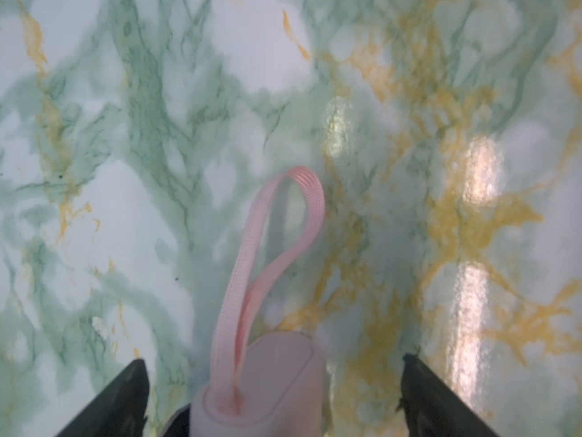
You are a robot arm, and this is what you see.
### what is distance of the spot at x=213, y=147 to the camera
0.119 metres.

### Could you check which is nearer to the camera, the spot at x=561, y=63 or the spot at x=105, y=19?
The spot at x=561, y=63.

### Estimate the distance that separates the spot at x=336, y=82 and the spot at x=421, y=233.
0.059 metres.

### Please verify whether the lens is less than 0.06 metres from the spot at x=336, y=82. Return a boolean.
False

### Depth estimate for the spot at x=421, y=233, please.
0.110 metres.

